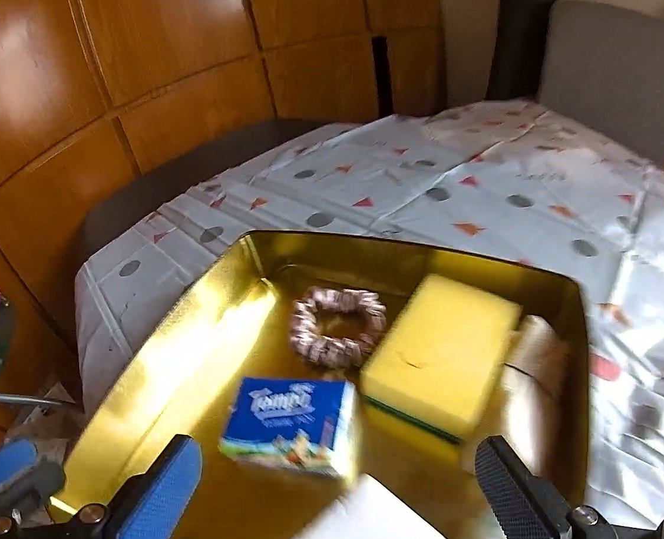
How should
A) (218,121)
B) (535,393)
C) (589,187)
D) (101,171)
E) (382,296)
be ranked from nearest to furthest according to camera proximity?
(535,393) < (382,296) < (589,187) < (101,171) < (218,121)

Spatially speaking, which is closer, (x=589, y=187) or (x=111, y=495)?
(x=111, y=495)

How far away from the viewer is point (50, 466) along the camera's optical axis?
0.116m

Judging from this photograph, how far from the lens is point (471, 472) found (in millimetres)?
166

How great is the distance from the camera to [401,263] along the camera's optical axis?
0.891 ft

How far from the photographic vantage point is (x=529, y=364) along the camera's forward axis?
190 millimetres

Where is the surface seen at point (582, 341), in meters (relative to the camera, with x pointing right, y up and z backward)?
(0.150, -0.036, -0.176)

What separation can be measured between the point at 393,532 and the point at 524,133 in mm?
637

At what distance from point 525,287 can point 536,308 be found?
0.71 inches

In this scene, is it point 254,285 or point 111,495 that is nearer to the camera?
point 111,495

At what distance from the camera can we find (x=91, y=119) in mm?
617

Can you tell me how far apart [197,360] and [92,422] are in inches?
4.08

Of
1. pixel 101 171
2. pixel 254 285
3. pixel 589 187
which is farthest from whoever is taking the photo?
pixel 101 171

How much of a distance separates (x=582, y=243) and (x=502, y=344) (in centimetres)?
20.7

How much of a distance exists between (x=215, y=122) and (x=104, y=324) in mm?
649

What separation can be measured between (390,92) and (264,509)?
3.949ft

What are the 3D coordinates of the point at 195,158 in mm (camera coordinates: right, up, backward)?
(-289, 249, -721)

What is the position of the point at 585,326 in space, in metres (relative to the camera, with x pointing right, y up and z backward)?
(0.153, -0.028, -0.179)

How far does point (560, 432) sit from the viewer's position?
16.4 centimetres

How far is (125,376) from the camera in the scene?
0.209 m

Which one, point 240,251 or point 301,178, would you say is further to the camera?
point 301,178

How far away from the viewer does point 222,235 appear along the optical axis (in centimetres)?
42.1

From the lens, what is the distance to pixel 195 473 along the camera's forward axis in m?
0.099
